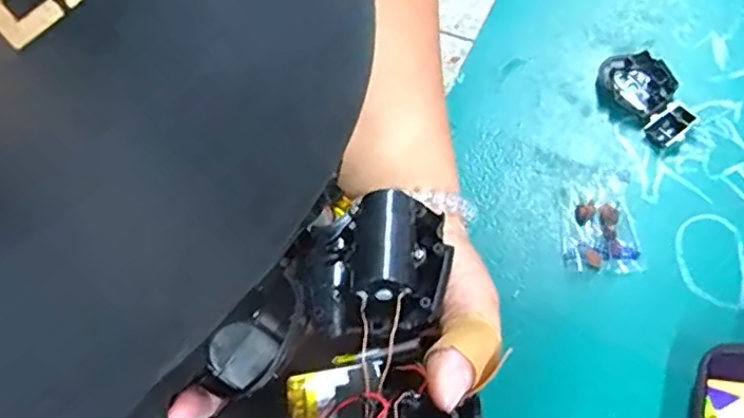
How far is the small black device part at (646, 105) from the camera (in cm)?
51.4
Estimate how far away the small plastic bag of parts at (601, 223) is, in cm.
46.8
